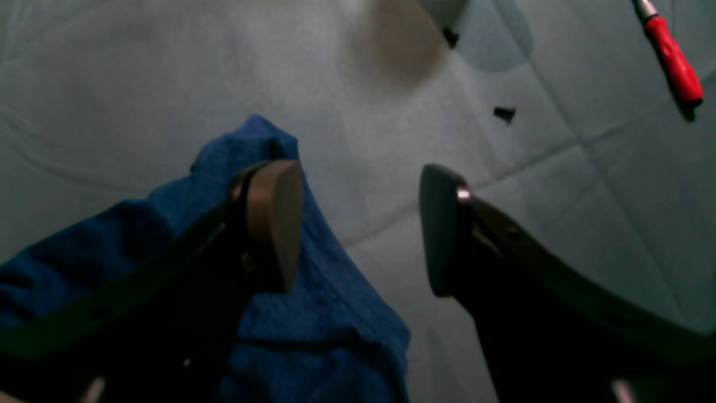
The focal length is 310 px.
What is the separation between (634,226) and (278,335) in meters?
0.257

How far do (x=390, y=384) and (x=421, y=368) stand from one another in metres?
0.022

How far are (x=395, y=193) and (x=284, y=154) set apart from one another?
7.9 cm

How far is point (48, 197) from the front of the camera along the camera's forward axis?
0.652 ft

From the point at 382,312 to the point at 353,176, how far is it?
9.2 centimetres

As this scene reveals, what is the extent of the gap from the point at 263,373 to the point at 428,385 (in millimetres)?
99

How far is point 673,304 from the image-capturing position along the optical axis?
0.677ft

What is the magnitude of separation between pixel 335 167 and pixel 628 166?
0.220 metres

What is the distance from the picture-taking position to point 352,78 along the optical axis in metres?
0.233

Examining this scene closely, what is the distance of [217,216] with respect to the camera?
0.280ft

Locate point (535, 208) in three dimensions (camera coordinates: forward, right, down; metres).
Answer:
(0.217, 0.125, 0.005)

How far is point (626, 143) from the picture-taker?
234 millimetres

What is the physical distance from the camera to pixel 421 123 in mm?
227

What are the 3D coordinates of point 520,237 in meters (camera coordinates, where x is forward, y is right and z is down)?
(0.073, 0.038, 0.008)

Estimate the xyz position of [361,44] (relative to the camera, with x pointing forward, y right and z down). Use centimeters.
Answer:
(24.1, 0.2, -12.4)

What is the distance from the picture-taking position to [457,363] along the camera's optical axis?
0.189 metres

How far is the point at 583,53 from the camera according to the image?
0.827ft

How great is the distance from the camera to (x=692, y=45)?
10.26 inches
